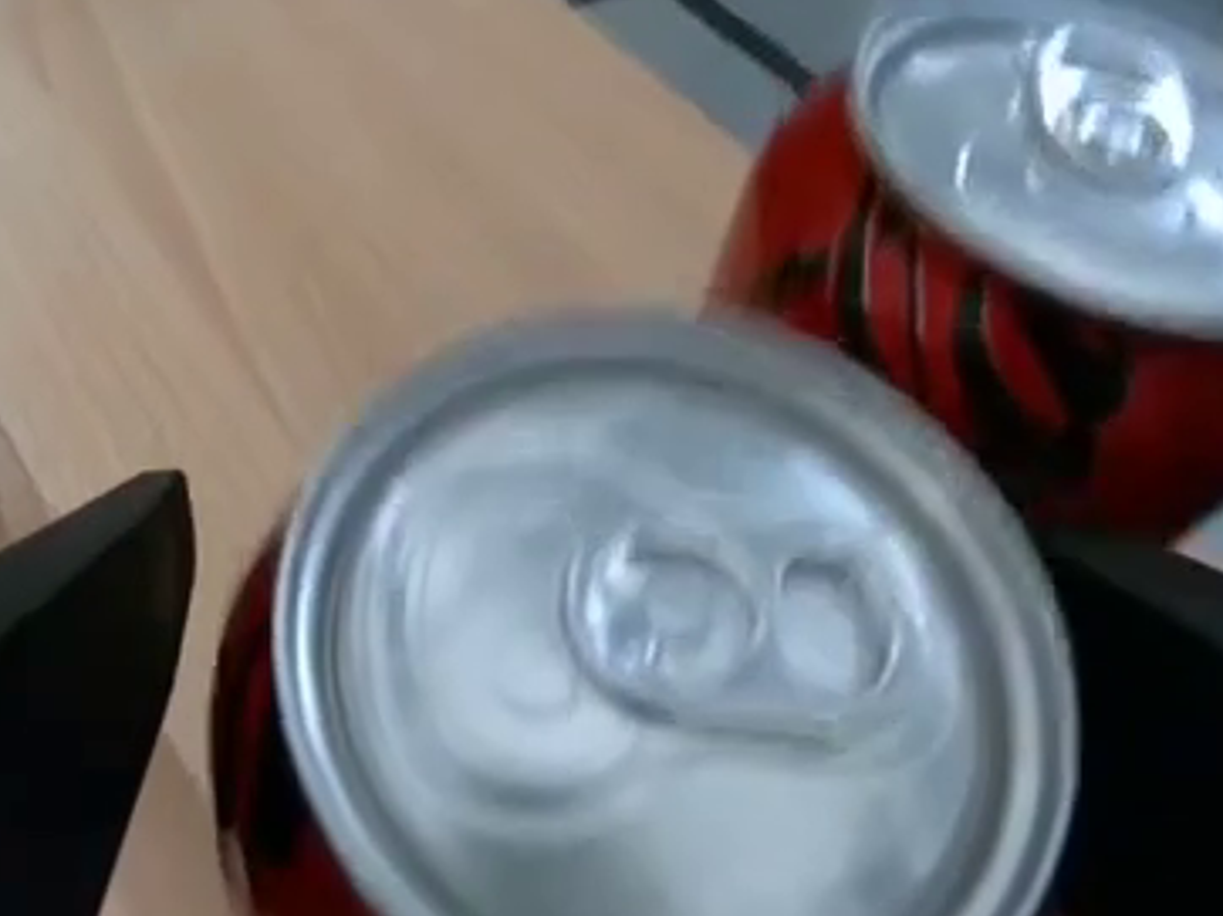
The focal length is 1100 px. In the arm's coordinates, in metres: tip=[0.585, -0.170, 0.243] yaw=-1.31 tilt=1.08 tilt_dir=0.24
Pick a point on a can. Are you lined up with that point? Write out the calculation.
Can: pixel (643, 691)
Where the gripper would land if lowered straight down: (558, 541)
Gap right in the picture ~ 0.002 m
Gap up in the picture ~ -0.026 m
Picture right, in the arm's axes = (cos(yaw), sin(yaw)) = (cos(-1.31), sin(-1.31)) = (0.258, -0.966)
Picture up, in the arm's axes = (-sin(yaw), cos(yaw)) = (0.966, 0.258)
Move = gap right * picture right + gap up * picture up = 0.002 * (0.258, -0.966) + (-0.026) * (0.966, 0.258) = (-0.025, -0.009) m
Goal = tip + move = (0.585, -0.170) + (-0.025, -0.009) = (0.560, -0.179) m
Length of the move = sqrt((-0.025)**2 + (-0.009)**2) = 0.027 m
Lined up (within 0.02 m)? 0.027 >= 0.02, so no
